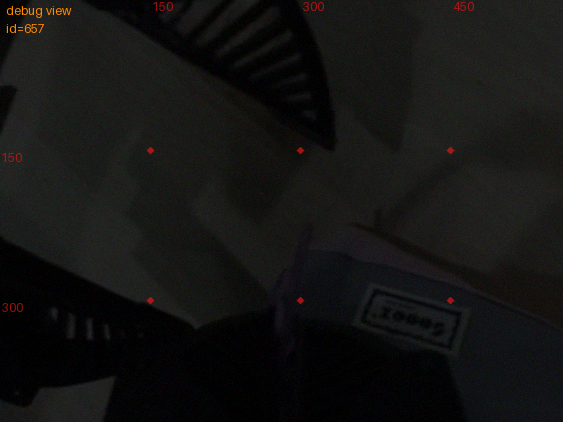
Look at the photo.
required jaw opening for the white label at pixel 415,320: 17 millimetres
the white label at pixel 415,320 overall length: 38 millimetres
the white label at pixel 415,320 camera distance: 208 millimetres
